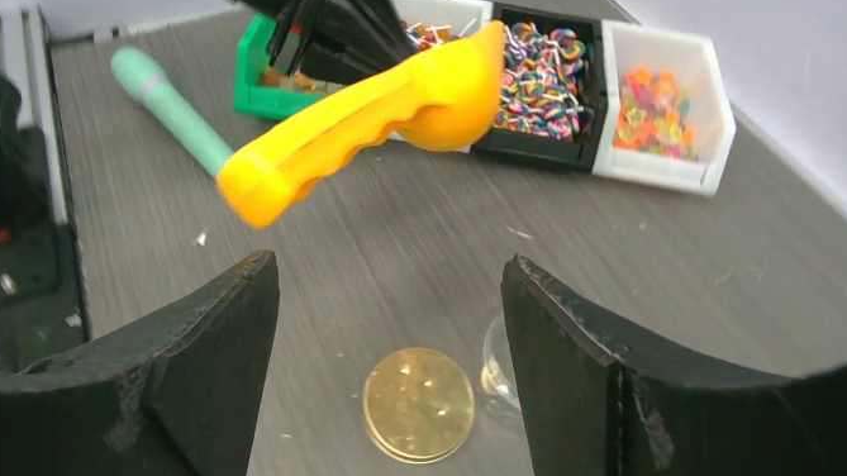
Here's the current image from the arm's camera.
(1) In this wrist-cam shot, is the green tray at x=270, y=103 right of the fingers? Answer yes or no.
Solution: no
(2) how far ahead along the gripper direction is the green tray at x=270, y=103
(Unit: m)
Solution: Around 0.343 metres forward.
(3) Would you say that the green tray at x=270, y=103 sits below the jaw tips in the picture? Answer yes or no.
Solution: No.
